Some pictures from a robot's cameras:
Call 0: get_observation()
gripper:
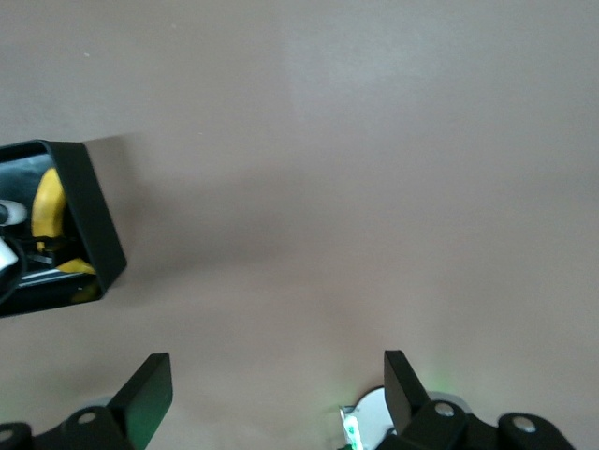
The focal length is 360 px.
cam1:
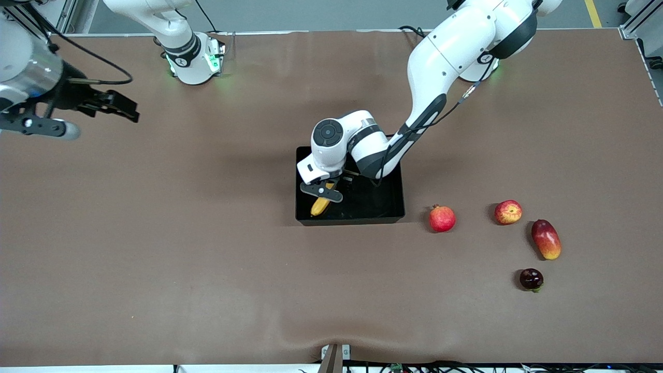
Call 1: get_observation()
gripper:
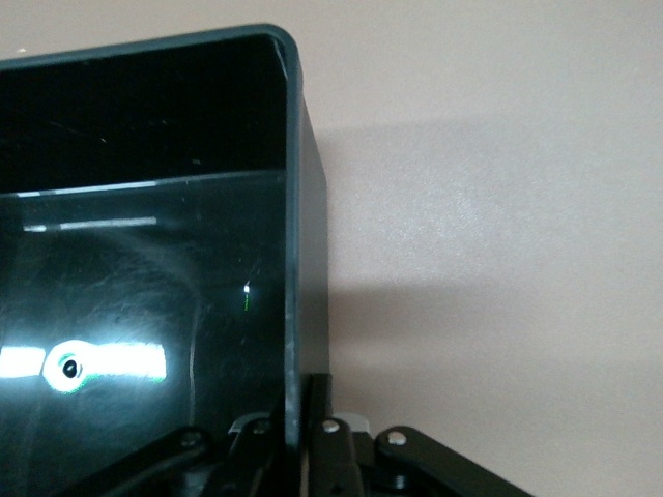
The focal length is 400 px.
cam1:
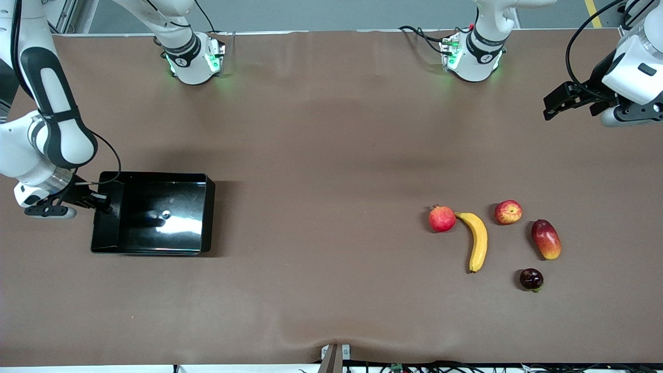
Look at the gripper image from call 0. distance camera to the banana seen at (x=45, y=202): 0.55 m.
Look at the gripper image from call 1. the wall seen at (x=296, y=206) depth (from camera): 0.12 m.
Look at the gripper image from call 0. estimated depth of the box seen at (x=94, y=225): 0.54 m.
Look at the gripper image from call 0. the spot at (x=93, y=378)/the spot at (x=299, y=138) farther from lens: The spot at (x=93, y=378).
